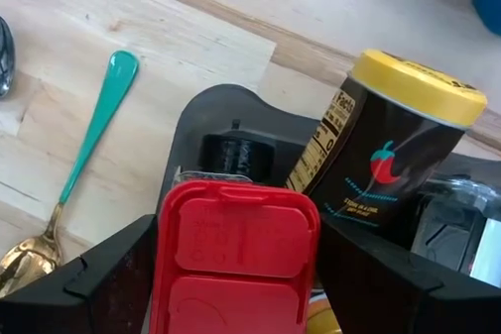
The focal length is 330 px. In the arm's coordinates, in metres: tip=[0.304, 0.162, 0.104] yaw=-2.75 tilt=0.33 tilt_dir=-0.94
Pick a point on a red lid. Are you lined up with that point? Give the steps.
Red lid: pixel (237, 246)
Going straight down, the gripper lands at: (243, 233)
Error right in the picture ≈ -0.001 m
Error up in the picture ≈ 0.002 m
Picture right, in the arm's axes = (cos(yaw), sin(yaw)) = (cos(-2.75), sin(-2.75)) = (-0.924, -0.382)
Picture up, in the arm's axes = (-sin(yaw), cos(yaw)) = (0.382, -0.924)
Move = error right · picture right + error up · picture up = -0.001 · (-0.924, -0.382) + 0.002 · (0.382, -0.924) = (0.002, -0.001) m
Goal = tip + move = (0.304, 0.162) + (0.002, -0.001) = (0.306, 0.161) m
Length of the move = √(0.002² + (-0.001)²) = 0.002 m
Lined up (within 0.02 m)? 0.002 < 0.02, so yes
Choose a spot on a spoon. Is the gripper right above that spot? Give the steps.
Spoon: pixel (30, 261)
Going straight down, the gripper lands at: (243, 233)
Error right in the picture ≈ -0.138 m
Error up in the picture ≈ -0.040 m
Picture right, in the arm's axes = (cos(yaw), sin(yaw)) = (cos(-2.75), sin(-2.75)) = (-0.924, -0.382)
Picture up, in the arm's axes = (-sin(yaw), cos(yaw)) = (0.382, -0.924)
Move = error right · picture right + error up · picture up = -0.138 · (-0.924, -0.382) + (-0.040) · (0.382, -0.924) = (0.112, 0.090) m
Goal = tip + move = (0.304, 0.162) + (0.112, 0.090) = (0.416, 0.252) m
Length of the move = √(0.112² + 0.090²) = 0.144 m
Lined up (within 0.02 m)? 0.144 ≥ 0.02, so no
